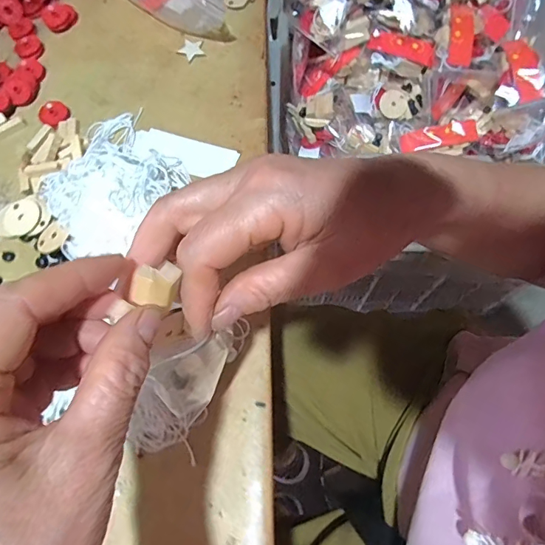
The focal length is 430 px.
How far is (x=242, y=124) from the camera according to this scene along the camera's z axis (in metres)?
0.412

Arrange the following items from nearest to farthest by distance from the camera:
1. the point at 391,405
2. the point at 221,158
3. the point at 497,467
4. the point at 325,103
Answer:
the point at 497,467, the point at 221,158, the point at 391,405, the point at 325,103

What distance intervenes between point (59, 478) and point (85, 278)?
0.070 metres

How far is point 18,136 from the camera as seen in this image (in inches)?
16.54

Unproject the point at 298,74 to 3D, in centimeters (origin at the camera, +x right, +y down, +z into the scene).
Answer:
(3.3, -24.7, 53.8)

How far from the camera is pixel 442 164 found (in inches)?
8.64

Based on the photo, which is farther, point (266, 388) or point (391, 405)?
point (391, 405)

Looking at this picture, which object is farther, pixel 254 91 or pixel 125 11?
pixel 125 11

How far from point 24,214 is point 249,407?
259mm

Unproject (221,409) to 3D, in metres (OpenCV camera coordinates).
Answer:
(-0.038, 0.103, 0.324)

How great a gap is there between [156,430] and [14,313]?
0.207 metres

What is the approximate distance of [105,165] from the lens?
0.374 m

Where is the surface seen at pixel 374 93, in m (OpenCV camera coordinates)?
(0.128, -0.225, 0.542)

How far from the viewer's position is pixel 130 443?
31.9cm

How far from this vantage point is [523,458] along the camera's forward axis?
262 mm

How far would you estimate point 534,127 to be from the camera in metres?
0.508

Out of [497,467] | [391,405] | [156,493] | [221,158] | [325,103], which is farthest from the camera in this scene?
[325,103]

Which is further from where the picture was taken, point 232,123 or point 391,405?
point 391,405

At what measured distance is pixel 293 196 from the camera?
0.569 ft

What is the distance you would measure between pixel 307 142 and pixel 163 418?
1.231 feet

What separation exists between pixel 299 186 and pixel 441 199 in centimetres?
7.8

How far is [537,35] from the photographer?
19.82 inches

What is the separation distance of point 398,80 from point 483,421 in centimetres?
41.7
